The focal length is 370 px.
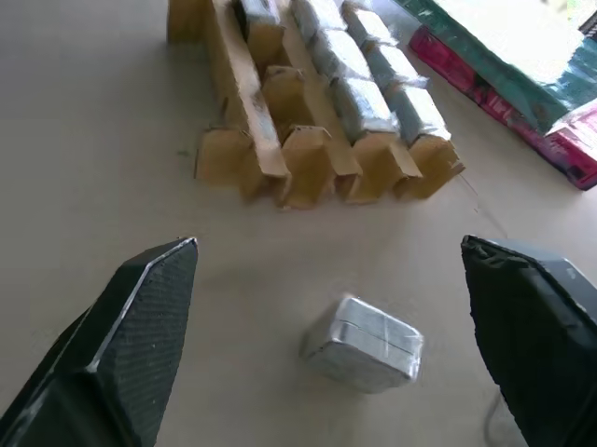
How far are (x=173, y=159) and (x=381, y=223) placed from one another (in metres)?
0.14

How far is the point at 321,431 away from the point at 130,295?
13.5 cm

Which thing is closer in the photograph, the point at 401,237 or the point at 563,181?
the point at 401,237

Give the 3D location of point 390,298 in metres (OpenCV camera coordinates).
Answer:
(0.057, 0.044, 0.216)

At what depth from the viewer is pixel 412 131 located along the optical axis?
23.8 cm

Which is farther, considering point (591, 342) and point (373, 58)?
point (373, 58)

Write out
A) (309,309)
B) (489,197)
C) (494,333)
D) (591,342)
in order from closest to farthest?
(591,342) < (494,333) < (309,309) < (489,197)

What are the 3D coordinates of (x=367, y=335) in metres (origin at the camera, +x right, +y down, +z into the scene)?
(0.031, 0.047, 0.155)

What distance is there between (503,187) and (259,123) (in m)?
0.23

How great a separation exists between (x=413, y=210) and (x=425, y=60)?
0.21m

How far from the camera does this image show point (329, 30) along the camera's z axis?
248mm

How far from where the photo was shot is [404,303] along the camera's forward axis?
0.22m

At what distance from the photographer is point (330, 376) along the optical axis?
0.18 metres

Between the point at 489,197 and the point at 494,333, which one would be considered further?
the point at 489,197

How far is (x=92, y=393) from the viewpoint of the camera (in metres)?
0.06

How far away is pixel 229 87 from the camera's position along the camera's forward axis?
221 mm

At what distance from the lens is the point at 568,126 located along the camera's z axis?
35.4 cm

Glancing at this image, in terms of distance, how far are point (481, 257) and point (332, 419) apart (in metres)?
0.12

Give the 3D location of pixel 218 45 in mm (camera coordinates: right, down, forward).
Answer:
(-48, -115, 234)

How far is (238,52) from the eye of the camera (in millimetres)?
224

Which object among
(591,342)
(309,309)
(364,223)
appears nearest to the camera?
(591,342)

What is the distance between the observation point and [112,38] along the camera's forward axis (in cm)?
24.6

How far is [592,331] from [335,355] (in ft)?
0.37
